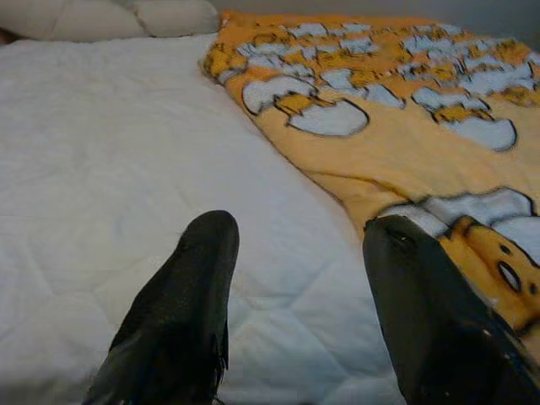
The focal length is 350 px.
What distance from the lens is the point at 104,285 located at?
0.32 meters

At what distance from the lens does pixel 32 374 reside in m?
0.29

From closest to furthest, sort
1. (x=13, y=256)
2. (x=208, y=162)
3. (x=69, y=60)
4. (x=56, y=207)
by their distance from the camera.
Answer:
(x=13, y=256) < (x=56, y=207) < (x=208, y=162) < (x=69, y=60)

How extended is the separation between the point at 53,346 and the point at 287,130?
14.80 inches

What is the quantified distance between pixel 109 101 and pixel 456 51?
86.8 centimetres

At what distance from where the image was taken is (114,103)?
660 mm

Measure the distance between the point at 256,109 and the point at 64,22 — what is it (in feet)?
2.83

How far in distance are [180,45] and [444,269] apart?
1.11 meters

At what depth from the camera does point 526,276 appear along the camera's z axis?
0.971 feet

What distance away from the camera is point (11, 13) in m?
0.99

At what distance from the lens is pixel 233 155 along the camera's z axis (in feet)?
1.62

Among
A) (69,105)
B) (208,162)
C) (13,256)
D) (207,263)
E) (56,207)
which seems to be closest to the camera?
(207,263)

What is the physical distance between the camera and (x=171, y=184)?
1.438ft

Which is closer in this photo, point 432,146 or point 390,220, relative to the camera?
point 390,220

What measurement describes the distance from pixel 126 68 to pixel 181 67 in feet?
0.45

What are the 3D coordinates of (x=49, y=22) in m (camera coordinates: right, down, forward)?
(-0.677, -0.555, 1.021)

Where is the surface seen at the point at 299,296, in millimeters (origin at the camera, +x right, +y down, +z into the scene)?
(25, 86, 324)

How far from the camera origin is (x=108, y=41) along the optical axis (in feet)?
3.48

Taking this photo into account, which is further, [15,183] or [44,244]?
[15,183]

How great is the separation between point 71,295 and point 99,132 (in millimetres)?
329

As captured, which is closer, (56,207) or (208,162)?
(56,207)

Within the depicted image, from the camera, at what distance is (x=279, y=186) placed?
1.422 ft

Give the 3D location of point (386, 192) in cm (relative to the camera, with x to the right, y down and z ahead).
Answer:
(11.7, -1.3, 35.4)
